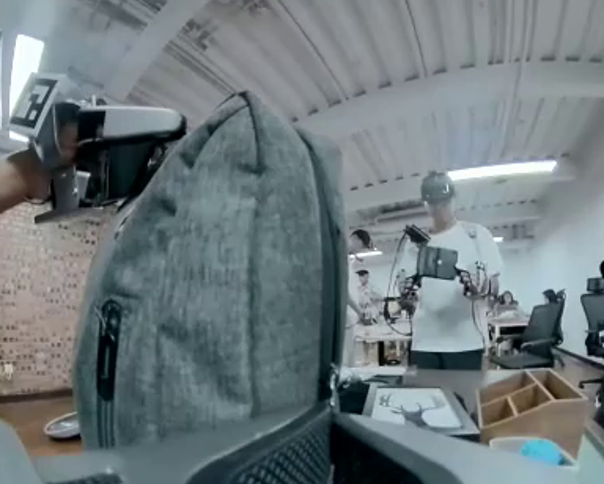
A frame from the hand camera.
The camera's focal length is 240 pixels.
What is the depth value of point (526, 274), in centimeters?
369 centimeters
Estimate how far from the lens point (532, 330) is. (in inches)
68 inches
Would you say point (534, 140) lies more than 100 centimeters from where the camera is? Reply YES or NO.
YES
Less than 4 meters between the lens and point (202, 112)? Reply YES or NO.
YES
